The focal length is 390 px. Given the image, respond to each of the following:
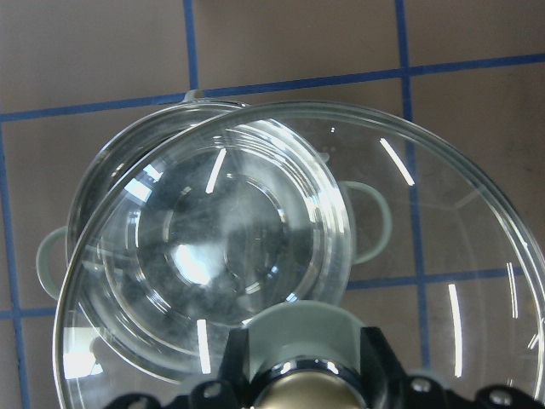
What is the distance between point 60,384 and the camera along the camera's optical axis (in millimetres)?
190

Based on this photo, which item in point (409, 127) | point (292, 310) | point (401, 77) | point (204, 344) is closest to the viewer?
point (292, 310)

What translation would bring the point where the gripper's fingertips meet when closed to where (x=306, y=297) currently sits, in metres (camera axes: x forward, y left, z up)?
(0.128, -0.011, -0.010)

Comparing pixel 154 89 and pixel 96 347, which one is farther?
pixel 154 89

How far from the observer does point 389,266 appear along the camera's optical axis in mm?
443

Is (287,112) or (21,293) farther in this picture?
(21,293)

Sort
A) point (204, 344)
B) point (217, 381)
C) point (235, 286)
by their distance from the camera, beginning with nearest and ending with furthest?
point (217, 381) < point (204, 344) < point (235, 286)

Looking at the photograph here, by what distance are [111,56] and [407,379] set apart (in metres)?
0.465

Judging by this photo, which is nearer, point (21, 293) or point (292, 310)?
point (292, 310)

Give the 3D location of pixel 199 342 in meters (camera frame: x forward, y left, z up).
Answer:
(0.259, 0.051, -0.093)

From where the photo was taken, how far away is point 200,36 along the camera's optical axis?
0.448m

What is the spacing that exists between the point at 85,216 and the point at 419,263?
344 millimetres

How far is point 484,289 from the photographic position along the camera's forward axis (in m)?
0.438

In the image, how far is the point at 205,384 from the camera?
11.2 centimetres

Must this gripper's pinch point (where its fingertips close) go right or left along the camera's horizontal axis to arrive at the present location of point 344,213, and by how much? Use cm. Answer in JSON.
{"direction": "right", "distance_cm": 3.5}

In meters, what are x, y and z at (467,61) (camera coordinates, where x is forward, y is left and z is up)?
(0.434, -0.211, 0.155)

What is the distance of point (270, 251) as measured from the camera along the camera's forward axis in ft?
0.959

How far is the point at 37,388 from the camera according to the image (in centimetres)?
46.7

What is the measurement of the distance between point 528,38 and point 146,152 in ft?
1.387

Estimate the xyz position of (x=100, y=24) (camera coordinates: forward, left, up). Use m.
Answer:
(0.454, 0.205, 0.205)

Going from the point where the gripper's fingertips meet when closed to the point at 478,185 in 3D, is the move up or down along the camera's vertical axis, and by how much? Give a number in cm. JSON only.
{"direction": "up", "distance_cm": 6.8}

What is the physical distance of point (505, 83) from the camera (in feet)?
1.420

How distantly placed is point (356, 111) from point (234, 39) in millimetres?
294

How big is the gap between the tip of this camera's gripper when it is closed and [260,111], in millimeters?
119

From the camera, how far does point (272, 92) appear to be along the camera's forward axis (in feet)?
1.462

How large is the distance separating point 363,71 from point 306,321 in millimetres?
354

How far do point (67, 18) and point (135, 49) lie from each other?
9.0 cm
